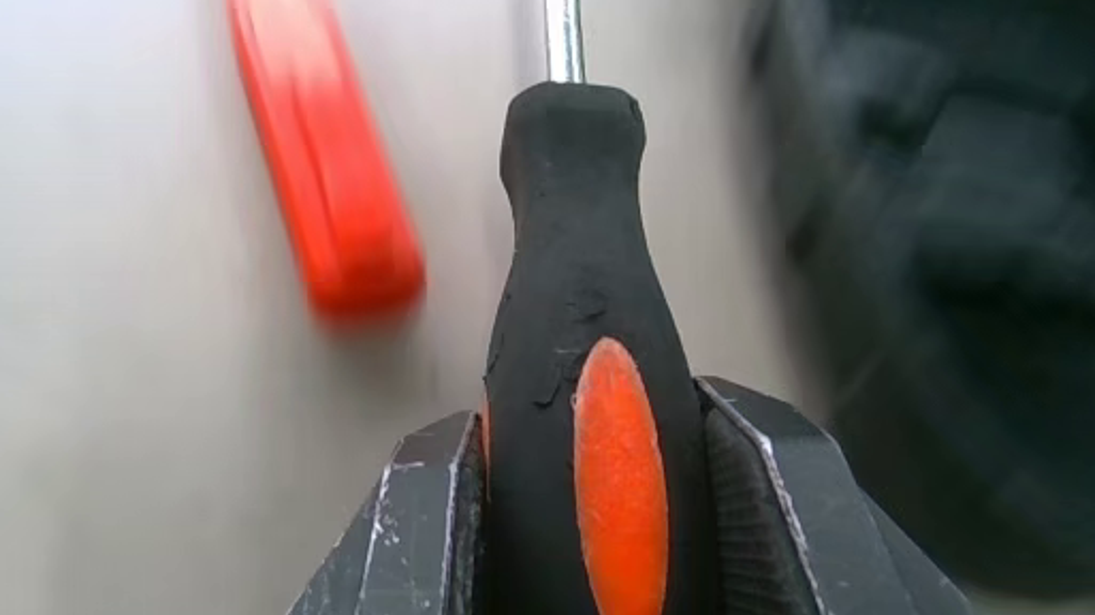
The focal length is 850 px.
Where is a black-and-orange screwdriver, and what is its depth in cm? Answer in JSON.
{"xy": [600, 511], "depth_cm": 7.6}
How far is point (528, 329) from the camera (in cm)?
8.9
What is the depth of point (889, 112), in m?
0.147
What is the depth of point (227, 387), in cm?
11.6
